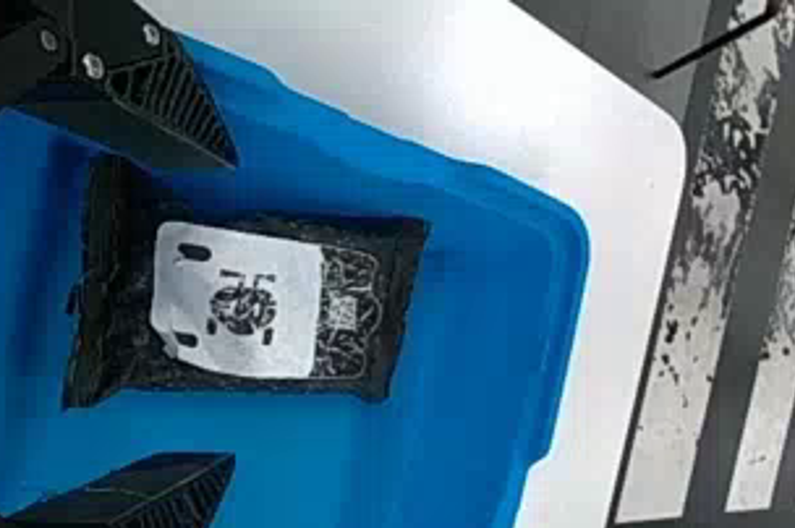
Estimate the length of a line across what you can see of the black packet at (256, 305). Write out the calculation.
Actual size ≈ 12.7 cm
Edges: (82, 280), (403, 327)
Apparent size = √((403 − 82)² + (327 − 280)²) = 324 px
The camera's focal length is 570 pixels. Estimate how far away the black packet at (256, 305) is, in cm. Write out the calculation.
Distance = focal length × actual size / apparent size = 570 × 12.7 / 324 = 22.3 cm
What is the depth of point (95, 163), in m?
0.19
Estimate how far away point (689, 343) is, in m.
1.89
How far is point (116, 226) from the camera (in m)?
0.20
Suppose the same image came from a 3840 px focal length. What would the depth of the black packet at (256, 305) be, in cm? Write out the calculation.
Distance = focal length × actual size / apparent size = 3840 × 12.7 / 324 = 150.5 cm
